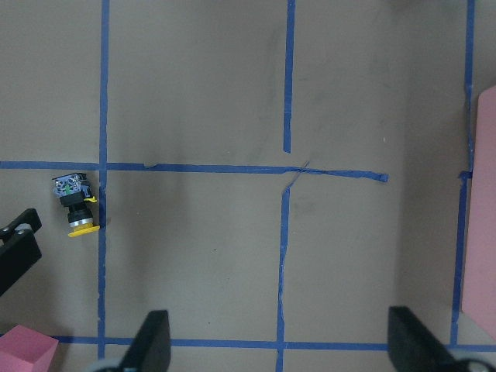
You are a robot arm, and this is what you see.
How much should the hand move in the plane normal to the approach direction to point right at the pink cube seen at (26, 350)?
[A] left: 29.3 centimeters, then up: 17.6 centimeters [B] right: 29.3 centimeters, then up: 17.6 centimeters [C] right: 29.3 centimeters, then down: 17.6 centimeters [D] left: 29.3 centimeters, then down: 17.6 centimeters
[D]
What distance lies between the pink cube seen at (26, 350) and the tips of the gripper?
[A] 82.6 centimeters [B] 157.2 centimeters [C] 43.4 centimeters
[C]
